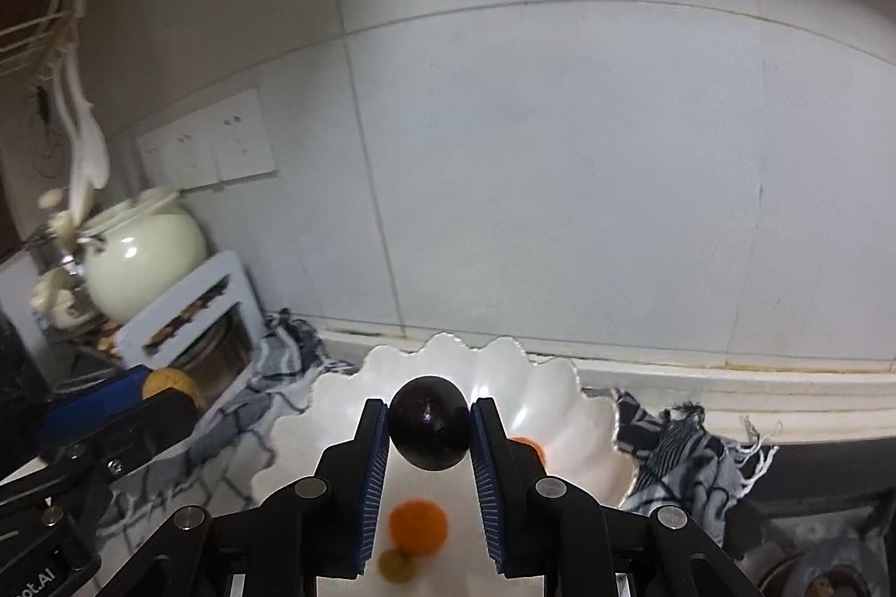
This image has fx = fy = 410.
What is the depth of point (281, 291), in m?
0.48
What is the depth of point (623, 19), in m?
0.21
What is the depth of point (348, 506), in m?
0.07
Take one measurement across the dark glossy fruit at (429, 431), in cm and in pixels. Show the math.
Physical size ≈ 2.9 cm
Endpoints: (429, 376), (429, 470)
Apparent size = 470 - 376 = 94 px
